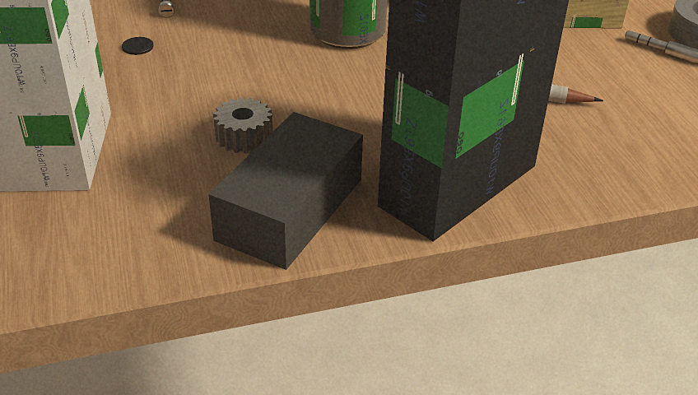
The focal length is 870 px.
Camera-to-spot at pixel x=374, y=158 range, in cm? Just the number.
49.8
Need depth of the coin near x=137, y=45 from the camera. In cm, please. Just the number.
58.4
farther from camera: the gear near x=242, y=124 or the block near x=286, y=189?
gear
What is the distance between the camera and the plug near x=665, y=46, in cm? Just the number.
59.0
